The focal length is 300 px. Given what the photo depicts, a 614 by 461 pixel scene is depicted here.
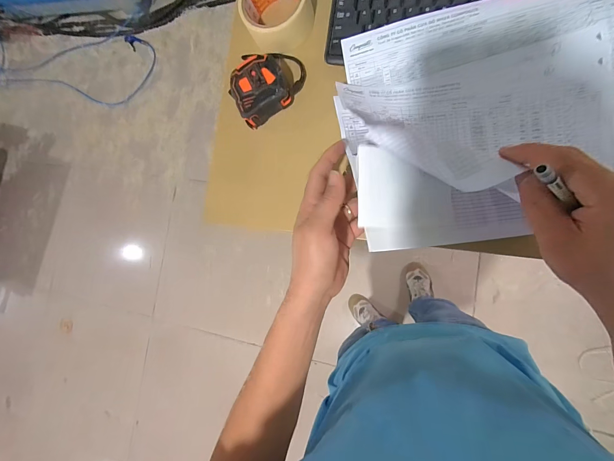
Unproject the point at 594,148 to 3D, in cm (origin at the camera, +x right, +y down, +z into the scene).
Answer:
(31.6, -9.0, 32.8)

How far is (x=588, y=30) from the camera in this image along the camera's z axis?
31.8cm

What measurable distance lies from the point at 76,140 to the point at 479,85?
7.760 feet

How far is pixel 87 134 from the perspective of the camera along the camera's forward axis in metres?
1.911

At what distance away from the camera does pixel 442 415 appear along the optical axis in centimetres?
26.3

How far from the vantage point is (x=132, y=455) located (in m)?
1.730

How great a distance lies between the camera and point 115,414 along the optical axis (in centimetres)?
177.9

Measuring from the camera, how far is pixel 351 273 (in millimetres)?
1439

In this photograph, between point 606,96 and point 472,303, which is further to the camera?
point 472,303

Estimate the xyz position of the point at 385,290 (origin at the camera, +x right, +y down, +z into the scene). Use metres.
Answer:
(0.368, 0.279, 1.399)

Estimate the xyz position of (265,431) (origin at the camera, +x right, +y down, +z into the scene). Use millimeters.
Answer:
(-44, 216, 320)

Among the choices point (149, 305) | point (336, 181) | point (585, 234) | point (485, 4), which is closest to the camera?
point (585, 234)

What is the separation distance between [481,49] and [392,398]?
15.72 inches

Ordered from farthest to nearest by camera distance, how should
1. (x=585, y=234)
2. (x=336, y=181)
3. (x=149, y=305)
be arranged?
(x=149, y=305)
(x=336, y=181)
(x=585, y=234)

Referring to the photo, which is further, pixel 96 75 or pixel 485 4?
pixel 96 75

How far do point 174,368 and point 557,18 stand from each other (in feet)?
6.518

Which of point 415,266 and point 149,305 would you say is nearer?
point 415,266

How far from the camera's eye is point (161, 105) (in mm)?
1784

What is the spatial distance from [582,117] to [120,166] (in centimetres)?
210.6

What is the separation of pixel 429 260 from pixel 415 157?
3.806 feet

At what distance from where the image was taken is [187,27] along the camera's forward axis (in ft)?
5.810

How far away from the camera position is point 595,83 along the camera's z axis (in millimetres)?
321

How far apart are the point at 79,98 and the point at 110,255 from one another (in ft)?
3.398
